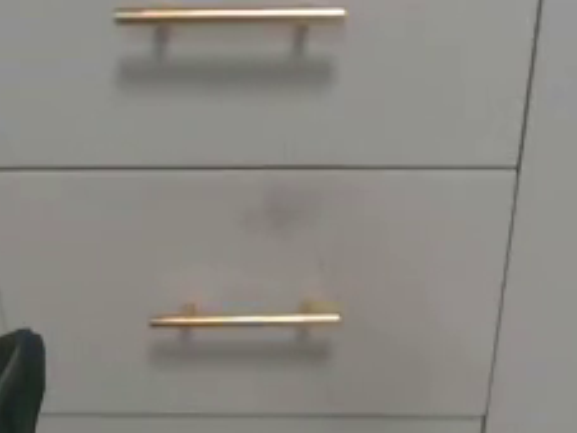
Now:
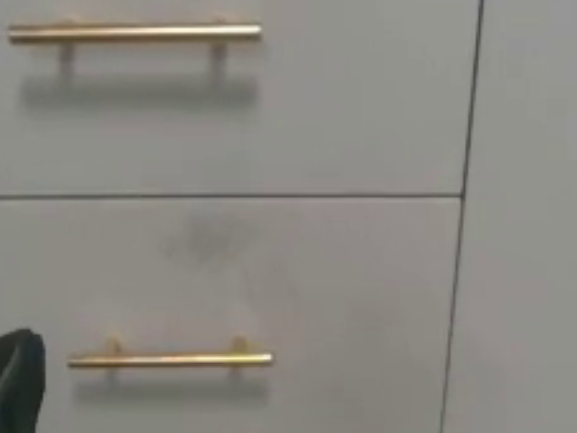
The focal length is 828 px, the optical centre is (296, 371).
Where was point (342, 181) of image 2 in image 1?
[408, 154]
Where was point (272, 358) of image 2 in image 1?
[339, 318]
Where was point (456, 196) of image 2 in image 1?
[512, 168]
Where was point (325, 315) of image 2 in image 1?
[386, 281]
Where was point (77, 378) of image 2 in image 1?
[152, 338]
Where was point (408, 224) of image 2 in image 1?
[467, 195]
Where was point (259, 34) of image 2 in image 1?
[342, 16]
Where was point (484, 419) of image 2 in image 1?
[528, 382]
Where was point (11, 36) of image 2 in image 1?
[116, 17]
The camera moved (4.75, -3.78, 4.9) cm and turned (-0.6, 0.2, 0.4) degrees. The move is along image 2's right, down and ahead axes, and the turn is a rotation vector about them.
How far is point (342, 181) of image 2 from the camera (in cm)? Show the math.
Same point in image 1: (408, 154)
Lens distortion: small
Without the rotation = (408, 154) rotated by (0.6, -0.2, -0.4) degrees = (404, 144)
Parallax in x = 404 − 342 = 62 px
Pixels from centre = 404 − 296 = 108 px
Depth = (focal length × move right − pixels from centre × move ahead) ÷ parallax = (828 × 4.75 − 108 × 4.9) ÷ 62 = (3933 − 529.2) ÷ 62 = 3403.8 ÷ 62 = 54.9 cm
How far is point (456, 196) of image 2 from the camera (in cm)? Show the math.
Same point in image 1: (512, 168)
Lens distortion: small
Without the rotation = (512, 168) rotated by (0.6, -0.2, -0.4) degrees = (508, 157)
Parallax in x = 508 − 456 = 52 px
Pixels from centre = 508 − 296 = 212 px
Depth = (focal length × move right − pixels from centre × move ahead) ÷ parallax = (828 × 4.75 − 212 × 4.9) ÷ 52 = (3933 − 1038.8) ÷ 52 = 2894.2 ÷ 52 = 55.7 cm
